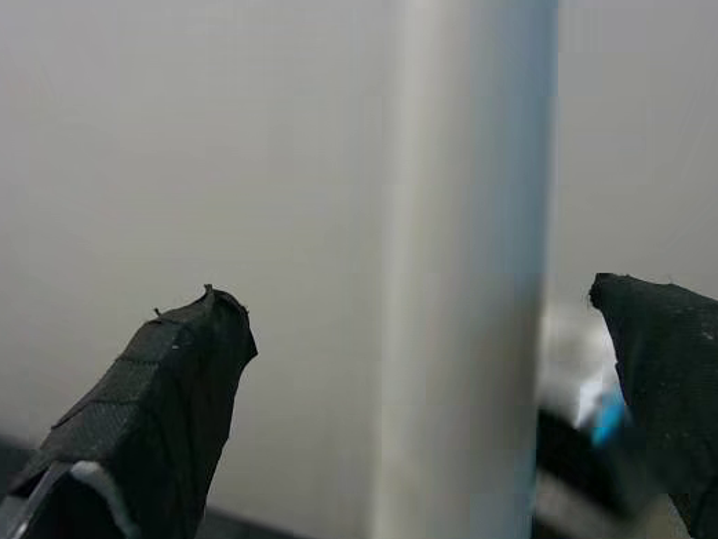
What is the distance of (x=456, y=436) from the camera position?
0.321ft

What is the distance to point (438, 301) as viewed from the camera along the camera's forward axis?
9.8 centimetres

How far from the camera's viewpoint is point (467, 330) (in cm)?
9.7

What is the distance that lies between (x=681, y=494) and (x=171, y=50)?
1.254 ft

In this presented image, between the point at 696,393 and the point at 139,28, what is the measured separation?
392mm

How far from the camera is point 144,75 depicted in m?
0.380

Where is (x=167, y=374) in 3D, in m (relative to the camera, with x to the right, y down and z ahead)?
(-0.025, 0.014, 0.074)

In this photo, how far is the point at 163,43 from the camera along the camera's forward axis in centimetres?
37.1

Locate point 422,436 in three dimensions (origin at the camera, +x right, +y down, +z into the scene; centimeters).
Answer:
(1.1, 2.9, 9.9)

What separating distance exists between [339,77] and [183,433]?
317 millimetres

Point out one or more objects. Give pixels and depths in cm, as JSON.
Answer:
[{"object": "leg", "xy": [465, 252], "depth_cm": 9.6}]

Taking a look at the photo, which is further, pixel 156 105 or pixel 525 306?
pixel 156 105

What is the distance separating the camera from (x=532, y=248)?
0.329 feet

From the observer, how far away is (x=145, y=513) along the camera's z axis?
69 millimetres

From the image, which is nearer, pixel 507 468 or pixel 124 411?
pixel 124 411

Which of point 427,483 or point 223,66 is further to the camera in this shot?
point 223,66

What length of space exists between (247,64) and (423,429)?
32.4cm

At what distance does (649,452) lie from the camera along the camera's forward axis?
0.084 meters
